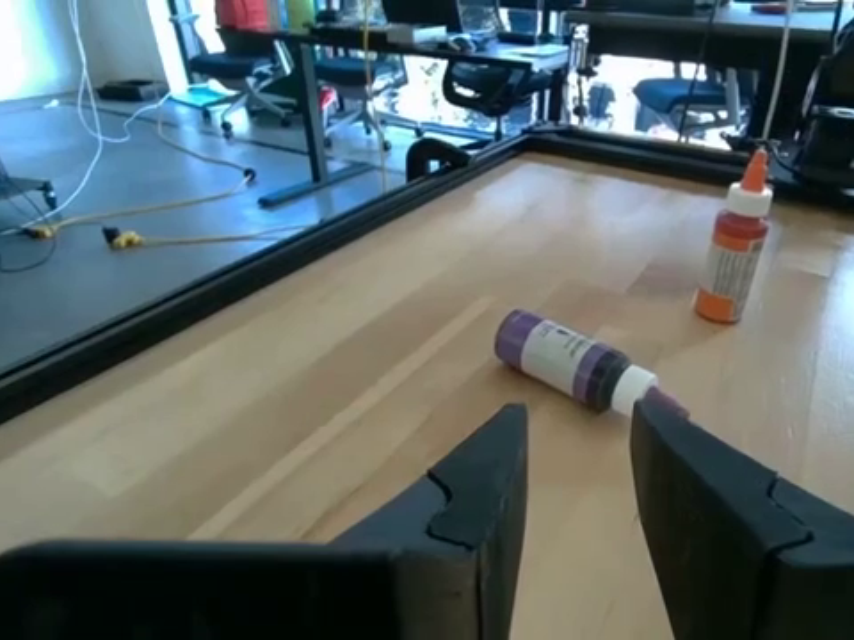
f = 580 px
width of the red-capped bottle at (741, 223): 3 cm
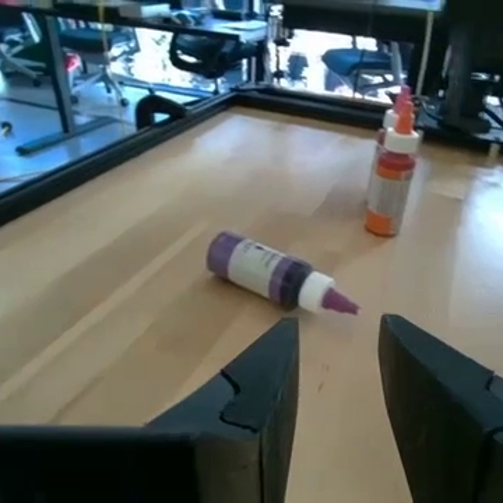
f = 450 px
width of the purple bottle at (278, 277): 3 cm
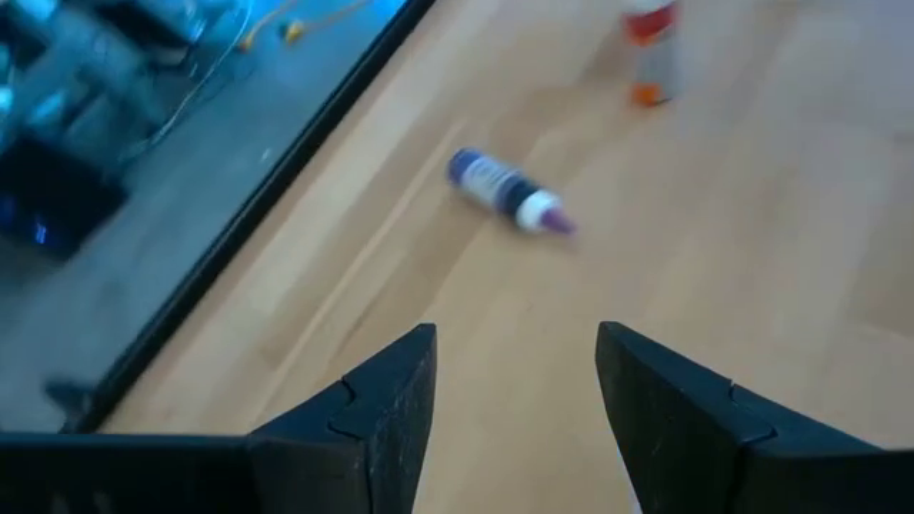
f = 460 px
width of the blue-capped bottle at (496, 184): 3 cm
